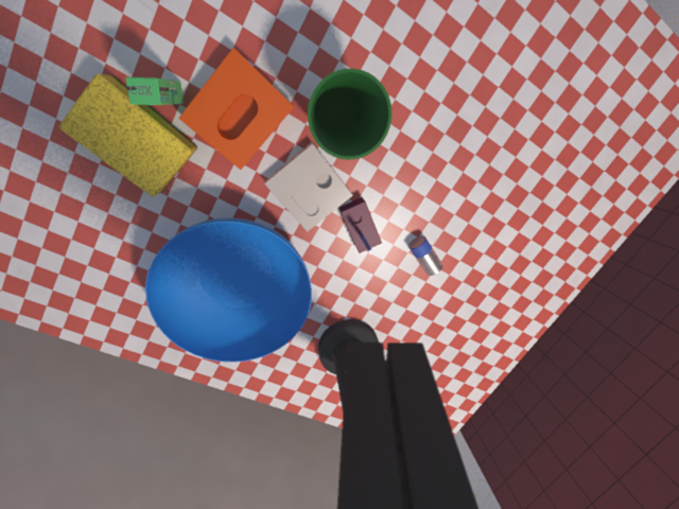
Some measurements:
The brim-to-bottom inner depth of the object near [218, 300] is 55 millimetres.
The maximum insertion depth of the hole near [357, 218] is 3 millimetres.
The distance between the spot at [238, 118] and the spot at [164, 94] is 85 millimetres.
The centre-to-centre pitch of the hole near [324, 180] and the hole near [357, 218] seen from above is 61 millimetres.
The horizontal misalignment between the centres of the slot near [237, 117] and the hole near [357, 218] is 175 millimetres.
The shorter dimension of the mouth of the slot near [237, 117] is 26 millimetres.
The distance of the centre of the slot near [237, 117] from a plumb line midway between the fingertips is 77 millimetres.
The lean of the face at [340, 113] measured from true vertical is 90°.
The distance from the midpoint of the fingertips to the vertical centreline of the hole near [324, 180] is 41 millimetres.
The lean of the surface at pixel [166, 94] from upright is 0°.
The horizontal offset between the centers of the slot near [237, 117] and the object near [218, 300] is 195 millimetres.
